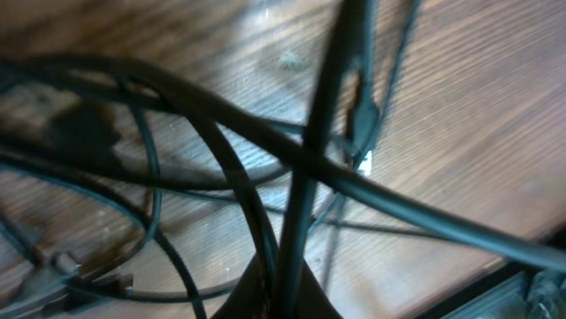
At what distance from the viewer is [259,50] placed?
114mm

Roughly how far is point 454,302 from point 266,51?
333 mm

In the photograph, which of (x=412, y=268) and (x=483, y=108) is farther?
(x=412, y=268)

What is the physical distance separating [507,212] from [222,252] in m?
0.247

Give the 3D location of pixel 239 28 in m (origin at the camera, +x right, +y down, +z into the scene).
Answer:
(-0.017, -0.049, 0.108)

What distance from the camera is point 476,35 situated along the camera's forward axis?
0.468ft

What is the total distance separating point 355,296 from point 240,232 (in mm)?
137

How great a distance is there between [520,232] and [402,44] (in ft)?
0.859

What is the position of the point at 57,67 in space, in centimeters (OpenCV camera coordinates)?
(-7.7, -3.1, 9.6)

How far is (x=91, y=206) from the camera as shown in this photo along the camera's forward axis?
0.414 feet

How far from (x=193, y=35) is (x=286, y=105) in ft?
0.157

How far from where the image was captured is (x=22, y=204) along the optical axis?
116mm

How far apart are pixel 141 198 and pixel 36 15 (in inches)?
3.02

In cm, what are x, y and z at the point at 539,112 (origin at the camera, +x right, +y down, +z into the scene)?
(17.1, -3.2, 19.1)

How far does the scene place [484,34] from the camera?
0.472 ft

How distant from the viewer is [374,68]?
135 millimetres

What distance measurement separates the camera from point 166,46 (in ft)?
0.339

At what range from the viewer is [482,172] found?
8.14 inches

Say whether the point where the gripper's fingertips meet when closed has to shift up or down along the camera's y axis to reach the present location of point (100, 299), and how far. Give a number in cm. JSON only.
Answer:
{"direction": "down", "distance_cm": 4.1}

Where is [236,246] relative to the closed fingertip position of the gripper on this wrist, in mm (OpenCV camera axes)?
(-27, 17, 72)

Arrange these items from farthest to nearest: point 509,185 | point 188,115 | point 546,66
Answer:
point 509,185, point 546,66, point 188,115

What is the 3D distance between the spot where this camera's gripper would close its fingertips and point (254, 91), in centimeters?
6.9

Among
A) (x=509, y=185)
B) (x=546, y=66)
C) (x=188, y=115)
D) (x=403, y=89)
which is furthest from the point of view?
(x=509, y=185)

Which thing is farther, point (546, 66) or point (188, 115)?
point (546, 66)

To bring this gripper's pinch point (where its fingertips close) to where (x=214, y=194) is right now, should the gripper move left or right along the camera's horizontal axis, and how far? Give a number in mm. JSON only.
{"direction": "left", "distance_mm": 34}

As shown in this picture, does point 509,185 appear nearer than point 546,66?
No

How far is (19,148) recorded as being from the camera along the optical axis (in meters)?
0.105
